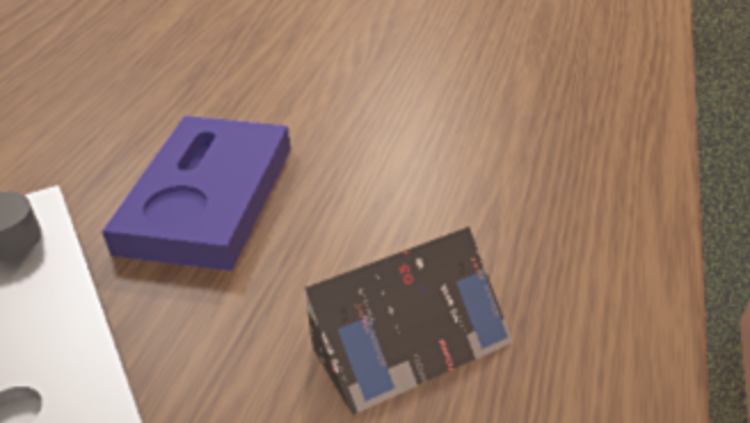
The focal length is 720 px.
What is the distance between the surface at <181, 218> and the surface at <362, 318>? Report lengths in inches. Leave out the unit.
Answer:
5.0
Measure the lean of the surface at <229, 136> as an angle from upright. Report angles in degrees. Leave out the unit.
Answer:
90
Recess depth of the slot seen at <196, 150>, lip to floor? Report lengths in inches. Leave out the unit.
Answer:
0.4
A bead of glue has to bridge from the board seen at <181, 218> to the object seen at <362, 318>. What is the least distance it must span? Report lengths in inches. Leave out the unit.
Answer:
2.6
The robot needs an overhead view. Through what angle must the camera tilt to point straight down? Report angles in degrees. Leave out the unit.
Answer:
50
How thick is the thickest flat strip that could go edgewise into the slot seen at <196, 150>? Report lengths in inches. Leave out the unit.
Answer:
0.5
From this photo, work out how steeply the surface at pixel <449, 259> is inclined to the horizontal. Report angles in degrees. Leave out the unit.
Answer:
43
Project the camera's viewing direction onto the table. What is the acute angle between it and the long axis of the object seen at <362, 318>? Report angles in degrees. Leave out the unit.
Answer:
64
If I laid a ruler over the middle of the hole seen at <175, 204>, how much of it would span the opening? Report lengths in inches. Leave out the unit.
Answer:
1.3
